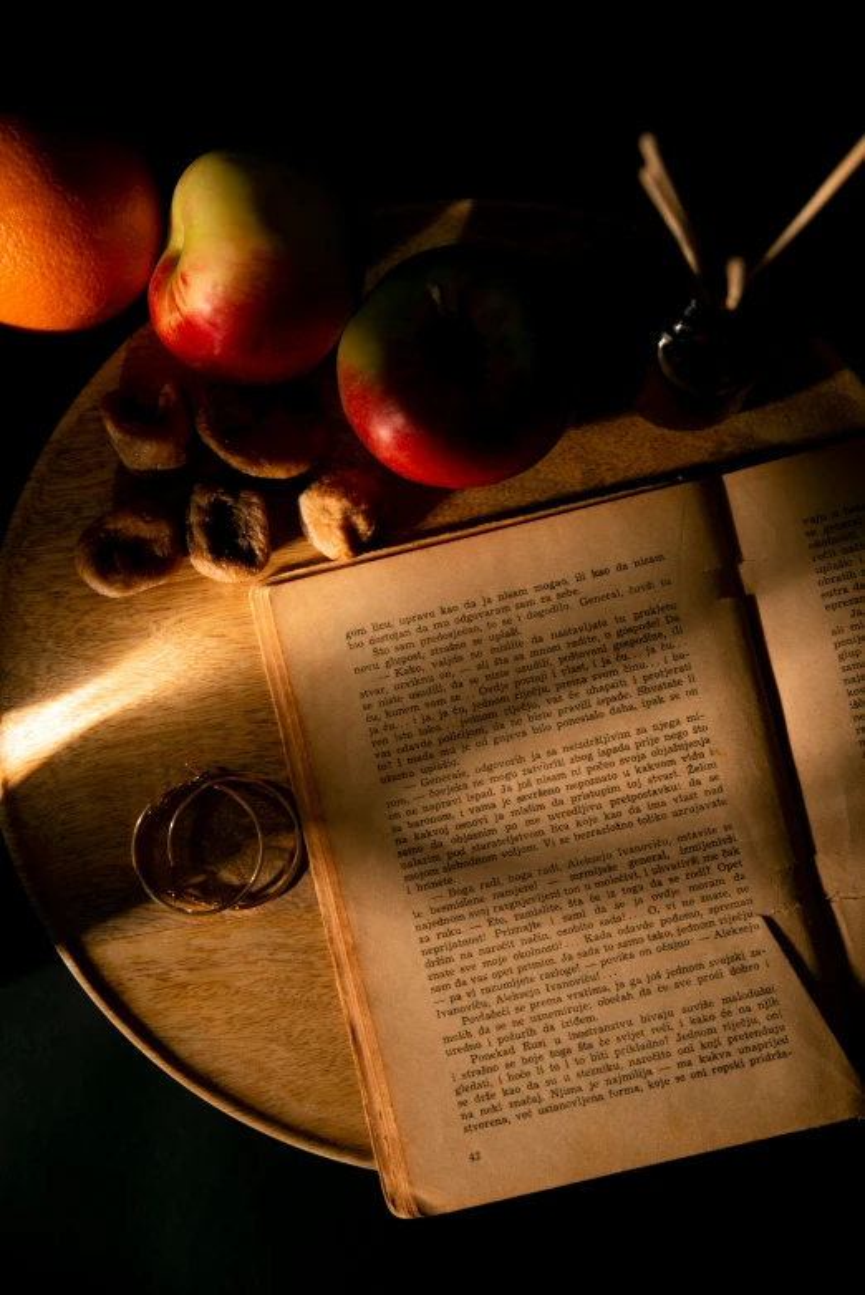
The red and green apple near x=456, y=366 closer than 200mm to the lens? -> no
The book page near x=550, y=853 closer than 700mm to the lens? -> yes
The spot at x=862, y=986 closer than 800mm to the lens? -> yes
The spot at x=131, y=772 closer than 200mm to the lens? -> no
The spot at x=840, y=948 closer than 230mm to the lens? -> no
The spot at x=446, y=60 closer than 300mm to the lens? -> no
